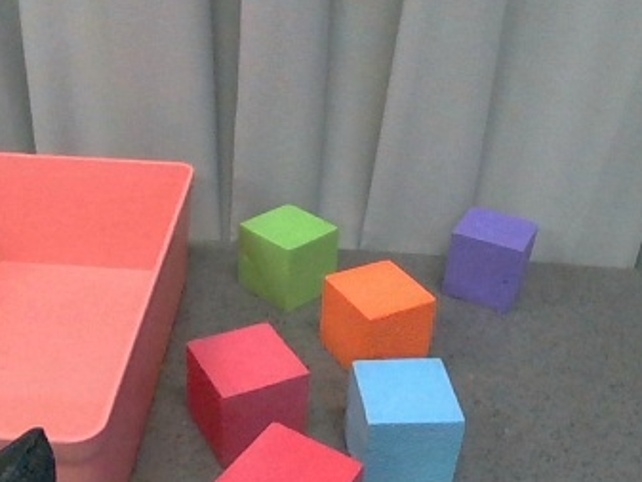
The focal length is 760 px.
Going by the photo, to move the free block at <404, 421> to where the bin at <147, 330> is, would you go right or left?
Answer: left
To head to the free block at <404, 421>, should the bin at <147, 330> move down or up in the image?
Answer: down
